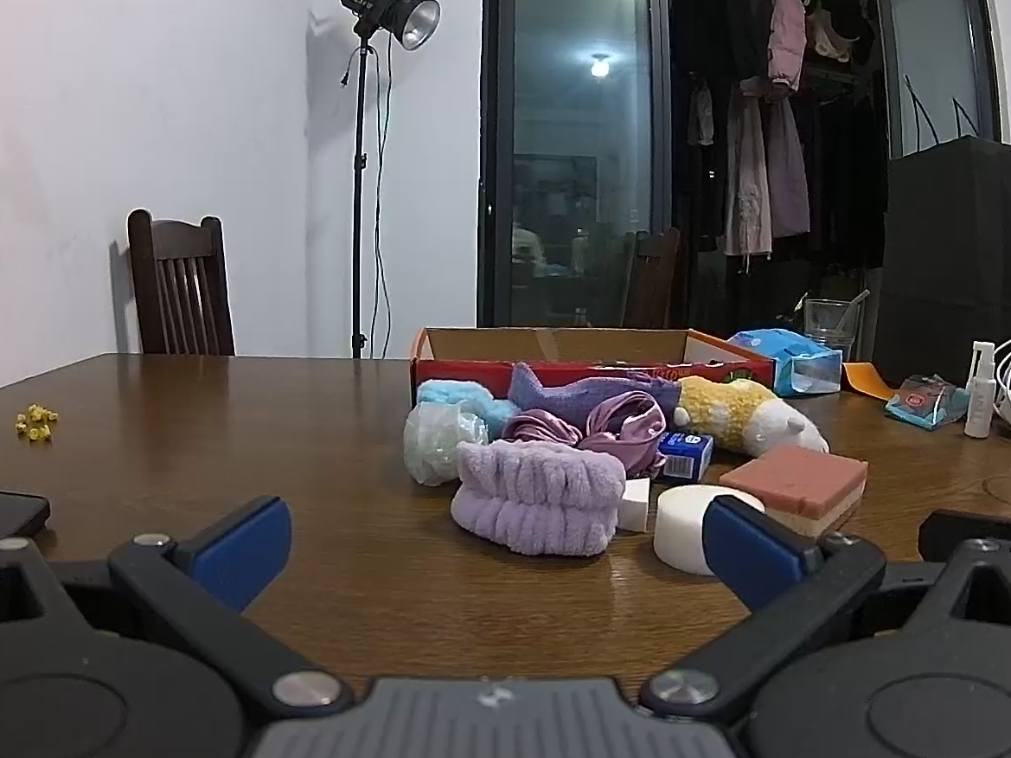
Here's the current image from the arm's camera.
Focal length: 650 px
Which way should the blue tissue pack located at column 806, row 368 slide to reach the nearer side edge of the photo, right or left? right
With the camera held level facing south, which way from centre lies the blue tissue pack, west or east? west
